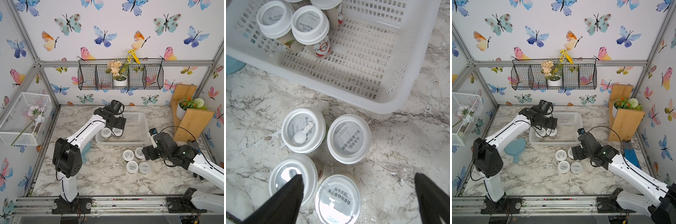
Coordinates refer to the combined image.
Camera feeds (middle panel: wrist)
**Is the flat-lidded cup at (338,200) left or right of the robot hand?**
Left

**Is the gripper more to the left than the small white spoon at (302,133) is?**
Nope

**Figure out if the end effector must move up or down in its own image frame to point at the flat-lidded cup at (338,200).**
Down

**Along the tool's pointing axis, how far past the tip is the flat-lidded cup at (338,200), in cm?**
5.2 centimeters

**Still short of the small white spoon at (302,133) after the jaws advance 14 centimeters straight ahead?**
Nope

